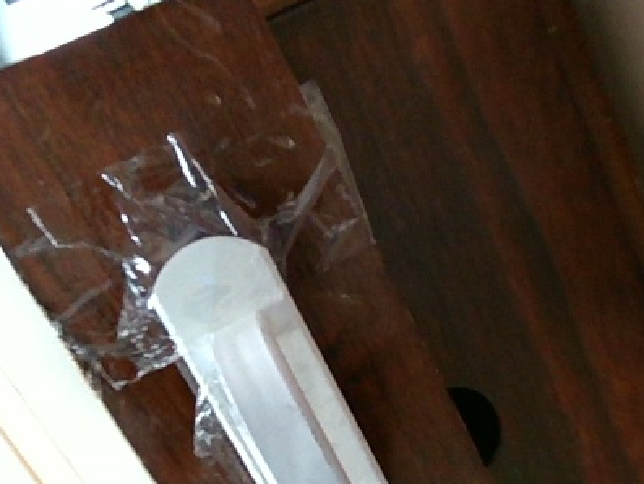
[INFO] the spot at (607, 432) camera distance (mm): 249
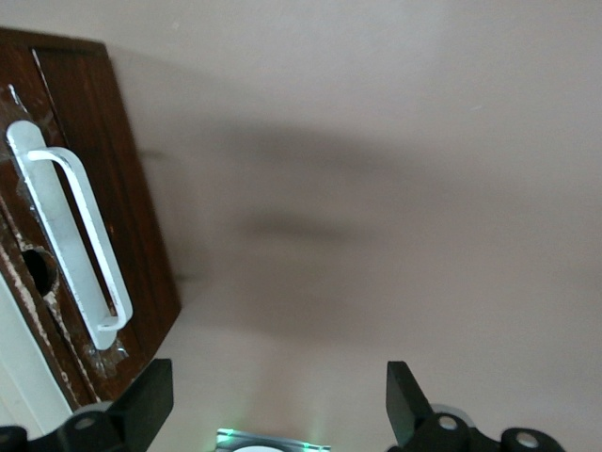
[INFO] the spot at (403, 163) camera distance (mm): 431
